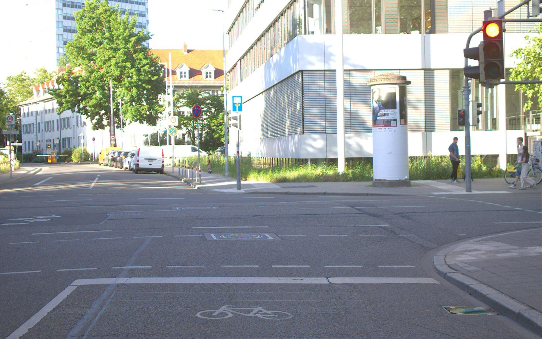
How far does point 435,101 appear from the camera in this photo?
4768 cm

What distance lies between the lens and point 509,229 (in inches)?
714

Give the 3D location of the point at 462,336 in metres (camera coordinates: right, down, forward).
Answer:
(1.66, 1.45, 8.30)

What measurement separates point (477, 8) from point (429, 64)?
3.74m

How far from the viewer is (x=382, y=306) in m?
9.72

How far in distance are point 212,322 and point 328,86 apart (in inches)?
1530

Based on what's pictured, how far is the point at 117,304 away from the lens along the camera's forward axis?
31.8 ft

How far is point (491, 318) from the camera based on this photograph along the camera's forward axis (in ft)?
30.7

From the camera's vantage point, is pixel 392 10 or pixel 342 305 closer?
pixel 342 305

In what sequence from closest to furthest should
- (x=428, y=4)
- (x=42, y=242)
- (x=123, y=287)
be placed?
(x=123, y=287) < (x=42, y=242) < (x=428, y=4)

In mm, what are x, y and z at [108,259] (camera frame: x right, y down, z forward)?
(-2280, 1313, 13744)

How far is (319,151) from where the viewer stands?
1849 inches

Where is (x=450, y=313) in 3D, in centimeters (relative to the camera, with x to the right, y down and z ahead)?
(177, 143, 947)

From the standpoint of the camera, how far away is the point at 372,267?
42.2ft

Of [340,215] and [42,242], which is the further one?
[340,215]

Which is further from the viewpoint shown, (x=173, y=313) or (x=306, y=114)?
(x=306, y=114)

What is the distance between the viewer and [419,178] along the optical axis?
39.9 metres

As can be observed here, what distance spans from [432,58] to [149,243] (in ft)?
112

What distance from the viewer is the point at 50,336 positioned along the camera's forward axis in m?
8.08

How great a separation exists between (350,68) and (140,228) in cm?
2578

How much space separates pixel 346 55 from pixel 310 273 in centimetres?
3164

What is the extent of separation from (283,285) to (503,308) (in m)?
2.66

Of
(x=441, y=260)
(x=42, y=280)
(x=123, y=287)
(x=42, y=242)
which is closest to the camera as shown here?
(x=123, y=287)
